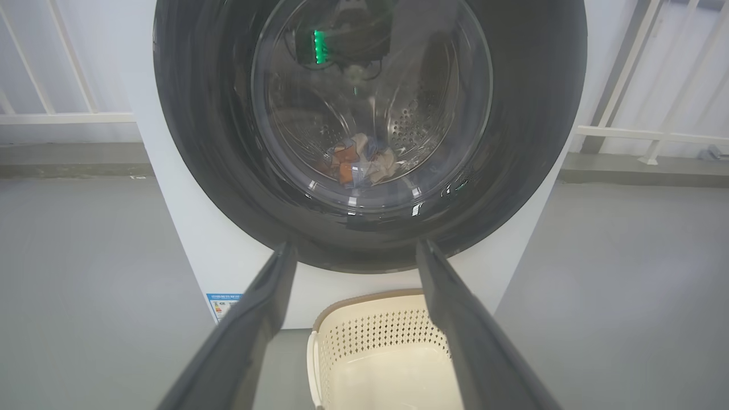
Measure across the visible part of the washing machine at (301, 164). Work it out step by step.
Real span ≈ 54.5 cm
Endpoints: (152, 164), (560, 164)
Apparent span = 560 − 152 = 408 px
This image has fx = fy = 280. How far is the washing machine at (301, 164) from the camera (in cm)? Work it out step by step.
Depth = focal length × real span / apparent span = 280 × 54.5 / 408 = 37.4 cm
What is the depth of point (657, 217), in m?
1.097
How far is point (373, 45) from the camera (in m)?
0.322
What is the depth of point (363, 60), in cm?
33.3
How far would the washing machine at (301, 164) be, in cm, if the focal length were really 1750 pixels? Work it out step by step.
Depth = focal length × real span / apparent span = 1750 × 54.5 / 408 = 233.8 cm
